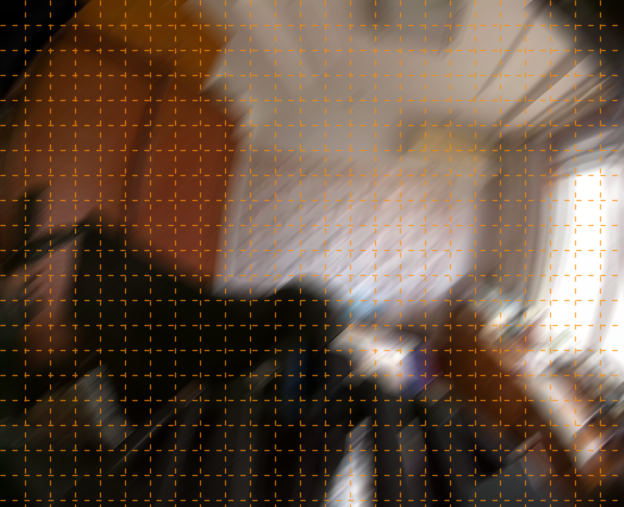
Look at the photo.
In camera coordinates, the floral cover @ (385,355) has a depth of 1.6 meters.
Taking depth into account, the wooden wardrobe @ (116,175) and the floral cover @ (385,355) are 1.9 meters apart.
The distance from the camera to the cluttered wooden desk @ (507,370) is 1.1 meters.
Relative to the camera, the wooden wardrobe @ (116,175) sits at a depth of 0.8 meters.
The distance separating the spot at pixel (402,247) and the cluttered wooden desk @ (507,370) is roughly 1.5 meters.
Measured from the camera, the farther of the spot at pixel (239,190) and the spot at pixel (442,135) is the spot at pixel (239,190).
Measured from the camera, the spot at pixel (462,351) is 1.7 meters away.
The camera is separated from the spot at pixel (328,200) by 2.4 meters.
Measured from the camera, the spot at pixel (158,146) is 1.0 meters away.
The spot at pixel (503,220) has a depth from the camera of 1.7 meters.
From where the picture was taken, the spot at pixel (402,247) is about 2.3 meters away.
